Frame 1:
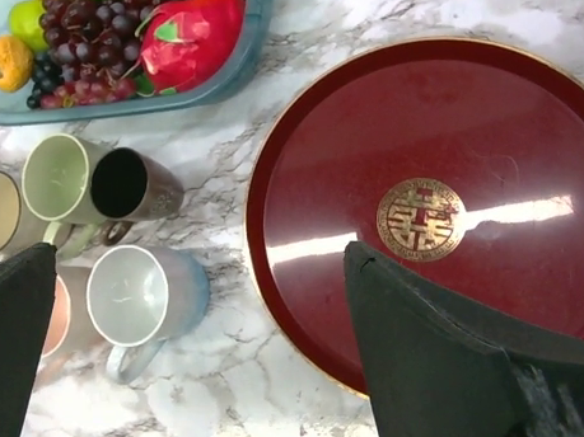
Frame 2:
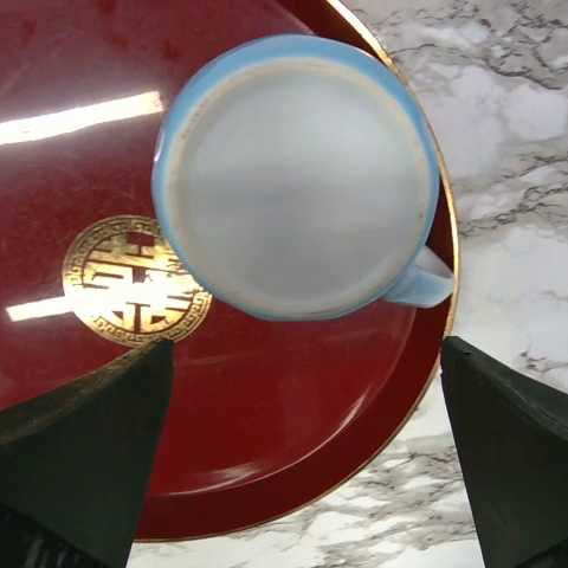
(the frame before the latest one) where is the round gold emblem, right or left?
Right

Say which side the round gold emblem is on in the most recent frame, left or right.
Left

